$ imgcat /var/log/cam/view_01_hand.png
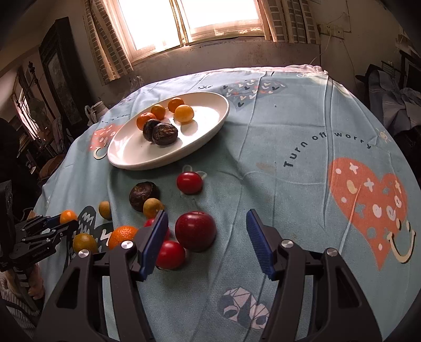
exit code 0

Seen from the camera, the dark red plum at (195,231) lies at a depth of 135 mm.
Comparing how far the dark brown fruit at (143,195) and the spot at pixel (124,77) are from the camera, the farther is the spot at pixel (124,77).
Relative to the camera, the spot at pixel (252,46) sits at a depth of 793 mm.
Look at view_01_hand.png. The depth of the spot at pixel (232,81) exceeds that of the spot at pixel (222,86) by 74 mm.
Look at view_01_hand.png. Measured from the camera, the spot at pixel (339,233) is 110 mm away.
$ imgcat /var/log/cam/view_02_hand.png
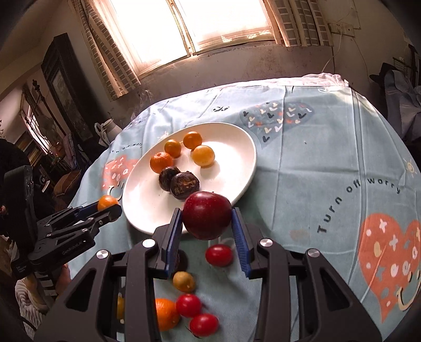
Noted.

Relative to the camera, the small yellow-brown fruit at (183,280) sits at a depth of 153 mm.
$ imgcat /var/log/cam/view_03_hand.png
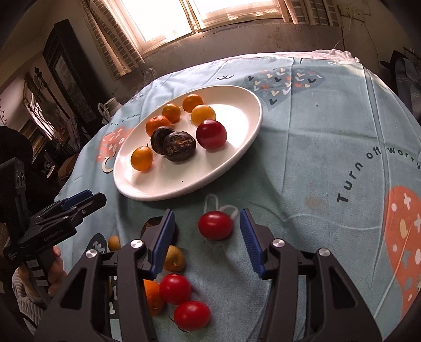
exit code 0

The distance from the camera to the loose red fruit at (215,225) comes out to 136 mm.
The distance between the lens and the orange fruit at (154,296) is 105 mm.
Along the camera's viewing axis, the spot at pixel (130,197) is 176 mm out.
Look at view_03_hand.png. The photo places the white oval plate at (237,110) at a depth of 247 mm.
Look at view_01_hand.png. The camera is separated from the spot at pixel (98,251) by 166 mm.
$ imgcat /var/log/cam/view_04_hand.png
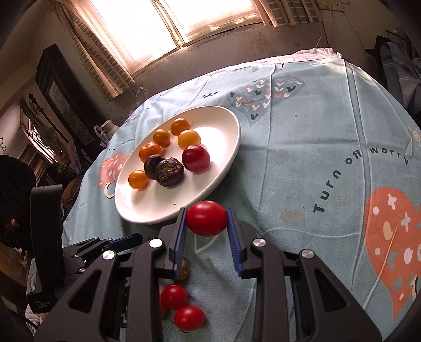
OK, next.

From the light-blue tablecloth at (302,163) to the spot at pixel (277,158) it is 34 mm.
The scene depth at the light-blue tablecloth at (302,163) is 172 mm.
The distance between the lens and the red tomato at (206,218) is 107 mm.
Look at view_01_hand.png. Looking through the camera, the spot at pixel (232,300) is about 105 mm away.
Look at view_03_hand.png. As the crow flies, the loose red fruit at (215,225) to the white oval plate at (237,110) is 188 mm.
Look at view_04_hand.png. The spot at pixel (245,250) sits 75 mm from the camera.
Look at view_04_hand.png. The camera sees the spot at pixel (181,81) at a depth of 1030 mm.
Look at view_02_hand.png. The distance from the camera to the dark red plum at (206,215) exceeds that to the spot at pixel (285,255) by 44 mm.
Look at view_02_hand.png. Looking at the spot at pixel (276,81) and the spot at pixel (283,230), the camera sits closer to the spot at pixel (283,230).
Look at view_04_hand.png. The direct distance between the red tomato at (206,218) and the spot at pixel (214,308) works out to 108 mm.
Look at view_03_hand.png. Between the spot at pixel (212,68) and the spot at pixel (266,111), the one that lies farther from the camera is the spot at pixel (212,68).
